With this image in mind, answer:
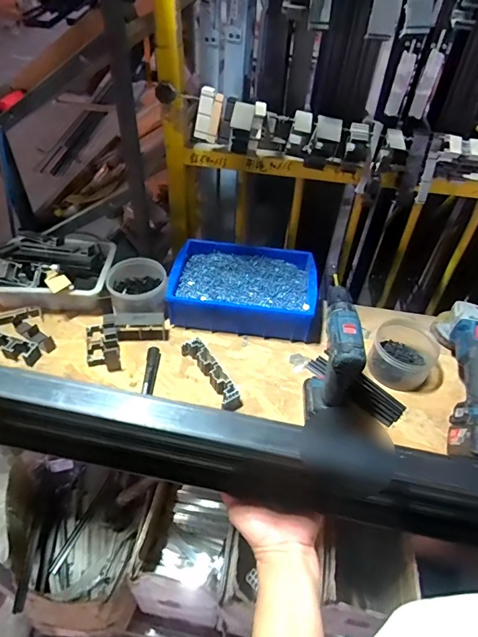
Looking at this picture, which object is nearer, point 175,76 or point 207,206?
point 175,76

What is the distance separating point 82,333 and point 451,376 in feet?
2.426

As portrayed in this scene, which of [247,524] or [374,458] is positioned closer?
[374,458]

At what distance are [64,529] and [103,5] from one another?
1.207 meters

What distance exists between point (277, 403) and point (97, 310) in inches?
16.89

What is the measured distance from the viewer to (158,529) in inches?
44.97

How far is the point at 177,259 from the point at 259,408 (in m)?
0.382

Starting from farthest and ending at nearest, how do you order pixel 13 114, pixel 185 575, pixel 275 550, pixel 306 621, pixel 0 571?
pixel 185 575 → pixel 0 571 → pixel 13 114 → pixel 275 550 → pixel 306 621

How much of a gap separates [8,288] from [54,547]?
72.0 centimetres

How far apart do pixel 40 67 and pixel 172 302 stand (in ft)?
1.694

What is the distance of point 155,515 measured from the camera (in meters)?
1.146

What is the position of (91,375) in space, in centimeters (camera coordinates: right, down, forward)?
(-27.5, 10.5, 78.2)

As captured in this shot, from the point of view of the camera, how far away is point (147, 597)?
1000 mm

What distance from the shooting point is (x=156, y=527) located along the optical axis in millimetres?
1142

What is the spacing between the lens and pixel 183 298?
820 millimetres

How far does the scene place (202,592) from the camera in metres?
0.952

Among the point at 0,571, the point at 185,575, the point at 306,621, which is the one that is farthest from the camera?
the point at 185,575

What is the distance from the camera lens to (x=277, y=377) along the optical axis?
795 mm

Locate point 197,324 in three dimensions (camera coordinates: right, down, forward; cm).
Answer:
(-8.5, 1.0, 86.1)

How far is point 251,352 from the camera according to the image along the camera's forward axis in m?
0.830

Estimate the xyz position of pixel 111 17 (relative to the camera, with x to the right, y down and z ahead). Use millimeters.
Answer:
(-192, -456, 597)

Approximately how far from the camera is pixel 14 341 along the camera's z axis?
2.605 ft

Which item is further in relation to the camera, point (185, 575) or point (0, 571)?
point (185, 575)
